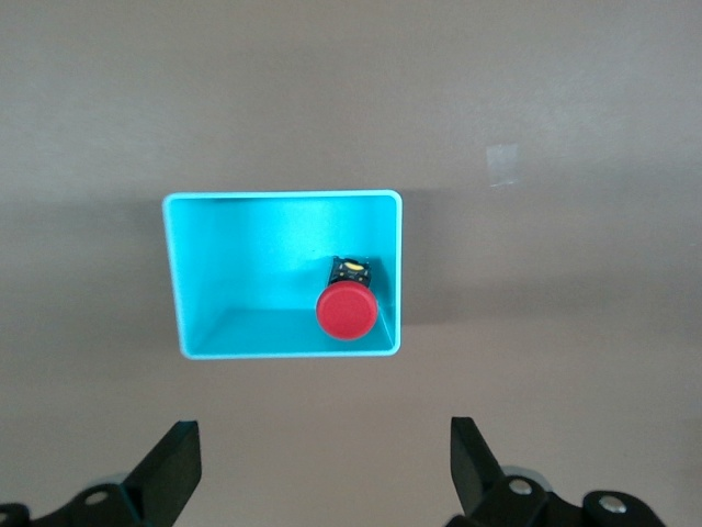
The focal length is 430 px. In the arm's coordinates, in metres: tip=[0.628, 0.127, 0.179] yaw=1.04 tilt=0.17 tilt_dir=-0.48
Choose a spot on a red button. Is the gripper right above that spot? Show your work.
Red button: pixel (347, 306)
Going straight down, the gripper lands at: (336, 326)
Offset right in the image ≈ 0.008 m
Offset up in the image ≈ 0.013 m
Image right, in the arm's axes = (cos(yaw), sin(yaw)) = (cos(1.04), sin(1.04)) = (0.506, 0.862)
Image up, in the arm's axes = (-sin(yaw), cos(yaw)) = (-0.862, 0.506)
Move = offset right * image right + offset up * image up = 0.008 * (0.506, 0.862) + 0.013 * (-0.862, 0.506) = (-0.007, 0.013) m
Goal = tip + move = (0.628, 0.127) + (-0.007, 0.013) = (0.621, 0.140) m
Length of the move = sqrt((-0.007)^2 + 0.013^2) = 0.015 m
Lined up (within 0.02 m)? 0.015 < 0.02, so yes
